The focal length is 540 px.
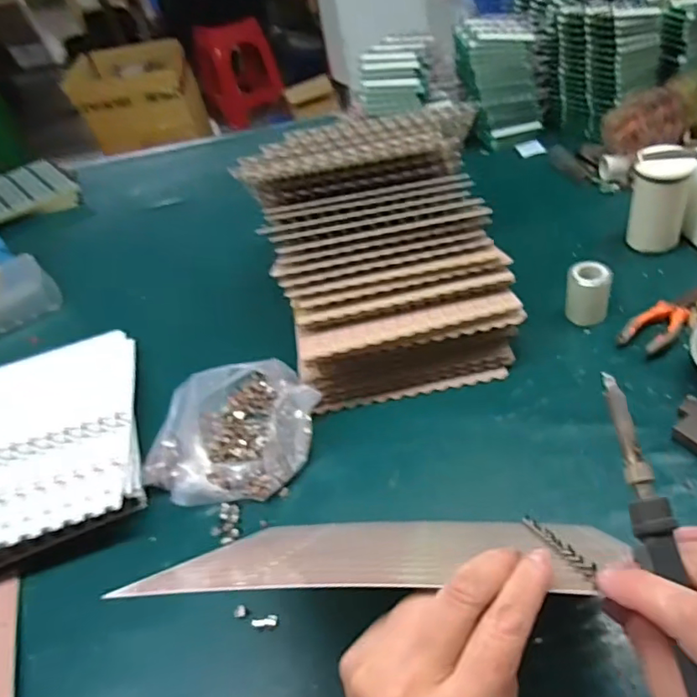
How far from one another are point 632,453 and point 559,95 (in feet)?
3.064

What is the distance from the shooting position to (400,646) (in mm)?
221

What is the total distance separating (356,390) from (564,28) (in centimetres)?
75.0

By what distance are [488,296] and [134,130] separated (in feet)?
7.024

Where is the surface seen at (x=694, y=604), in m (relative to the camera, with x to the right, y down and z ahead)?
(0.137, 0.101, 0.186)

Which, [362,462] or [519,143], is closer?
[362,462]

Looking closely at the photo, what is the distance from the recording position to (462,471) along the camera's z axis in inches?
20.67

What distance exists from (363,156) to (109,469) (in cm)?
42.1

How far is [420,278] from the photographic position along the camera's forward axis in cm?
60.0

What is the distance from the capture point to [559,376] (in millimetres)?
589

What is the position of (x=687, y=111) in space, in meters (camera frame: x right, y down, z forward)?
(0.548, -0.380, 0.806)

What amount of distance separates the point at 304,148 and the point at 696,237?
20.64 inches

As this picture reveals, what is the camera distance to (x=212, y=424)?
0.632 meters

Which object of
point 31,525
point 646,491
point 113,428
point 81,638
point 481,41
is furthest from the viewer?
point 481,41

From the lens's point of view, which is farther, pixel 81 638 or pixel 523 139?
pixel 523 139

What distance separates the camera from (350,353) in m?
0.577

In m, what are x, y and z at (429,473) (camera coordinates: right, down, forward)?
(0.086, 0.126, 0.531)

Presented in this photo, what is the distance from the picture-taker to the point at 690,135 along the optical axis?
0.798 meters

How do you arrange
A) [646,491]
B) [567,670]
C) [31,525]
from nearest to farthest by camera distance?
1. [646,491]
2. [567,670]
3. [31,525]

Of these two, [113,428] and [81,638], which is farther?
[113,428]

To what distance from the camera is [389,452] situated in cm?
55.7

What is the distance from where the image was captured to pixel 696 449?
0.465 m

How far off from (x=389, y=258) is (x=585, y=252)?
33.1 cm
